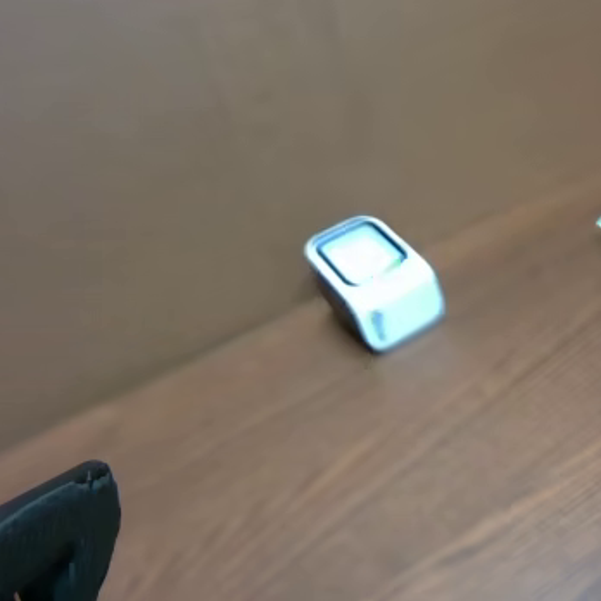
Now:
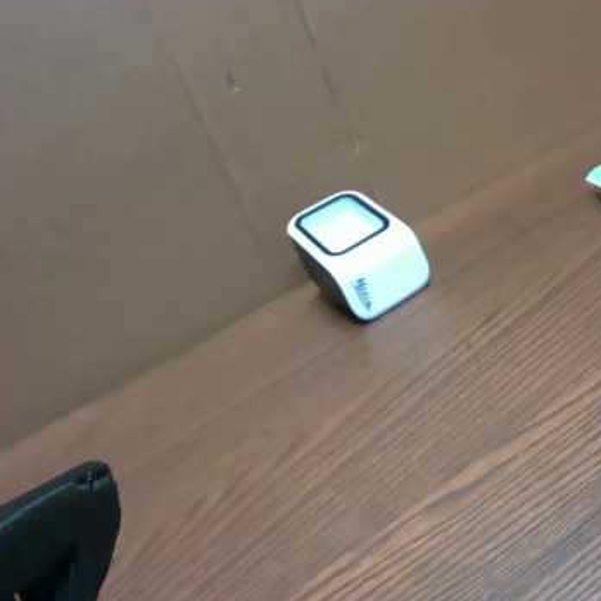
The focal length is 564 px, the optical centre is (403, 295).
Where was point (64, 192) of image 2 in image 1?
[90, 202]
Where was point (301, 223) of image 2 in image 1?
[321, 248]
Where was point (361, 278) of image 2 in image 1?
[377, 310]
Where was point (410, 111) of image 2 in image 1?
[431, 137]
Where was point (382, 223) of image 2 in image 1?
[400, 255]
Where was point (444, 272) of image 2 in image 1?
[456, 306]
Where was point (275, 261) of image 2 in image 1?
[288, 273]
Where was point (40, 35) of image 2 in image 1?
[78, 48]
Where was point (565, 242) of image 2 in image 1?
[575, 290]
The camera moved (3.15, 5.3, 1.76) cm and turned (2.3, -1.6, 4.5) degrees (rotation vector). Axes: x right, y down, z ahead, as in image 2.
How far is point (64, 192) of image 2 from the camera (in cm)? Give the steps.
In image 1: (90, 202)
Lens distortion: small
Corrected for the turn = (90, 202) rotated by (-2.3, 1.6, -4.5) degrees = (106, 250)
Disparity in y = 250 − 192 = 58 px
Pixels from centre = 250 − 295 = -45 px
Depth = (focal length × move down − pixels from centre × move ahead) ÷ disparity = (564 × 5.3 − (-45) × 1.76) ÷ 58 = (2989.2 − (-79.2)) ÷ 58 = 3068.4 ÷ 58 = 52.9 cm
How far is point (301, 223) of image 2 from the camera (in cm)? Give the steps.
In image 1: (321, 248)
Lens distortion: small
Corrected for the turn = (321, 248) rotated by (-2.3, 1.6, -4.5) degrees = (335, 277)
Disparity in y = 277 − 223 = 54 px
Pixels from centre = 277 − 295 = -18 px
Depth = (focal length × move down − pixels from centre × move ahead) ÷ disparity = (564 × 5.3 − (-18) × 1.76) ÷ 54 = (2989.2 − (-31.68)) ÷ 54 = 3020.88 ÷ 54 = 55.9 cm
